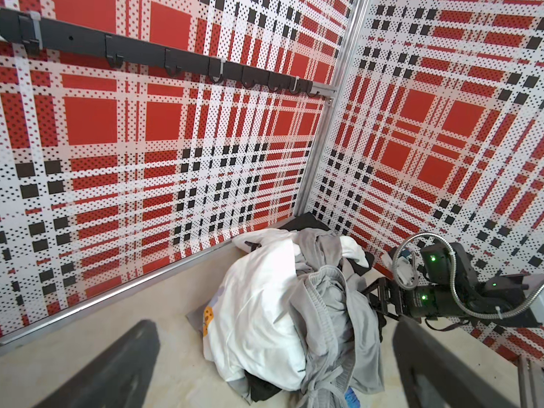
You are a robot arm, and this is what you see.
Prompt: Looking at the image, does the cloth seen at (252, 341) sit to the right of the end effector? (Y/N)
Response: N

Prompt: If the hand keeps moving straight where it points, how far until the fingertips are level with the cloth seen at (252, 341)?
Response: Roughly 21.0 cm

